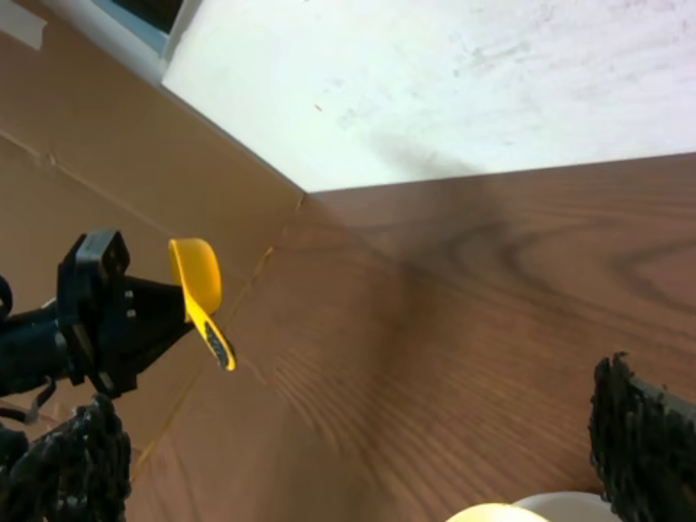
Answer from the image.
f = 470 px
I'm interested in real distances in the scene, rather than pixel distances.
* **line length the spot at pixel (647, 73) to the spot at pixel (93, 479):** 385 millimetres.
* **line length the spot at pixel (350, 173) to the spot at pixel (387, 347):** 345 millimetres.
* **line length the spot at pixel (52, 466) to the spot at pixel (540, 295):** 390 millimetres.
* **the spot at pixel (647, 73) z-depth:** 322 millimetres.
